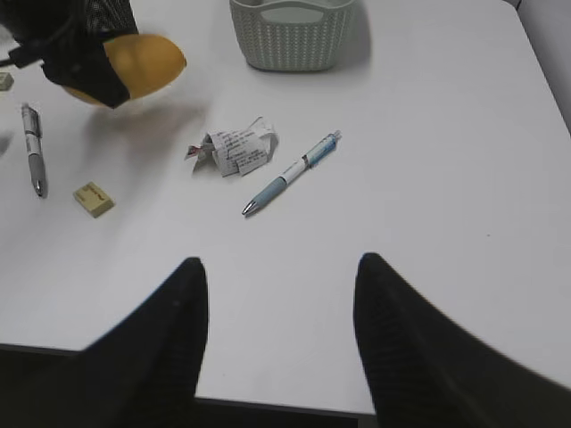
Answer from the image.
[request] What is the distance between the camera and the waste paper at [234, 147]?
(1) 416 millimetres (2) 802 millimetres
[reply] (1) 416 millimetres
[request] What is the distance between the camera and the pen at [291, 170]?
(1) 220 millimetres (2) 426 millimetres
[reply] (2) 426 millimetres
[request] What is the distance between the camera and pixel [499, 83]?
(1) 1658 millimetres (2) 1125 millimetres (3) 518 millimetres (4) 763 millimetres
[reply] (3) 518 millimetres
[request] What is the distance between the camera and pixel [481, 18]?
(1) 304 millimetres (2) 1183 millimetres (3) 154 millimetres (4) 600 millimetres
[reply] (4) 600 millimetres
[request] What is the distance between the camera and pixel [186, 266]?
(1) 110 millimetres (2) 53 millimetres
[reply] (1) 110 millimetres
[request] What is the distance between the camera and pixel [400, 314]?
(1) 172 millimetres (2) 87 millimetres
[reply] (2) 87 millimetres
